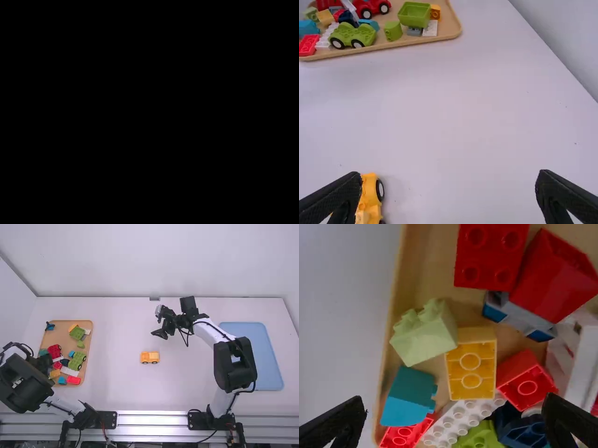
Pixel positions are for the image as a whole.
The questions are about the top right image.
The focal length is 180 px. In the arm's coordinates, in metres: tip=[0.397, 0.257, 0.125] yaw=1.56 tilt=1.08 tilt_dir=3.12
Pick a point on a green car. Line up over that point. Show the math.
Green car: pixel (352, 35)
Spot straight below the gripper: (449, 218)
Gap right in the picture ≈ -0.208 m
Gap up in the picture ≈ 0.342 m
Picture right, in the arm's axes = (cos(yaw), sin(yaw)) = (cos(1.56), sin(1.56)) = (0.011, 1.000)
Picture up, in the arm's axes = (-sin(yaw), cos(yaw)) = (-1.000, 0.011)
Move = gap right * picture right + gap up * picture up = -0.208 * (0.011, 1.000) + 0.342 * (-1.000, 0.011) = (-0.344, -0.204) m
Target = tip + move = (0.397, 0.257) + (-0.344, -0.204) = (0.053, 0.053) m
Distance to move = sqrt((-0.344)^2 + (-0.204)^2) = 0.400 m
Lined up before moving (within 0.02 m)? 0.400 >= 0.02, so no
